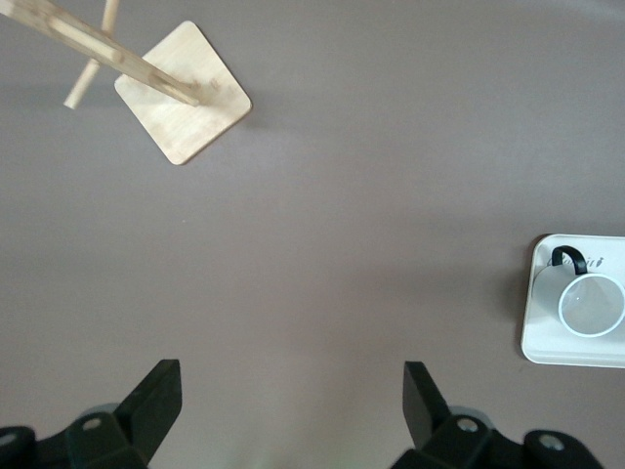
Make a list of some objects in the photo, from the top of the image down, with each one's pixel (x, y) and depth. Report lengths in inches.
wooden mug rack: [181, 92], 19.0 in
white mug: [588, 305], 23.4 in
white tray: [544, 339], 24.7 in

